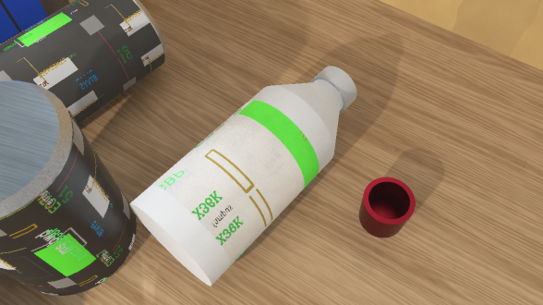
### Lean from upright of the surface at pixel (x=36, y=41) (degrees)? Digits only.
88

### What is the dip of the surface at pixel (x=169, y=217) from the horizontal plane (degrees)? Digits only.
4

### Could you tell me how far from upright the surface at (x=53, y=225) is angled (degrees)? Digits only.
0

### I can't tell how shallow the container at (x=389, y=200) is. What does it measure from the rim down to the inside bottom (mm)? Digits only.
21

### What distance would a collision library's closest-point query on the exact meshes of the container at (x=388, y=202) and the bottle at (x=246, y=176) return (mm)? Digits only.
28

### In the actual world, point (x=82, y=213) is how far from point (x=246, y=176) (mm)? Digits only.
81

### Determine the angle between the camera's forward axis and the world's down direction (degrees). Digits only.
32

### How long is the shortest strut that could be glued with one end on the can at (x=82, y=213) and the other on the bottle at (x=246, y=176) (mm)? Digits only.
5

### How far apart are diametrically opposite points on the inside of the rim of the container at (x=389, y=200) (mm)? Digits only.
25

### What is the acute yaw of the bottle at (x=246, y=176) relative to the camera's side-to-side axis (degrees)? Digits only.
48

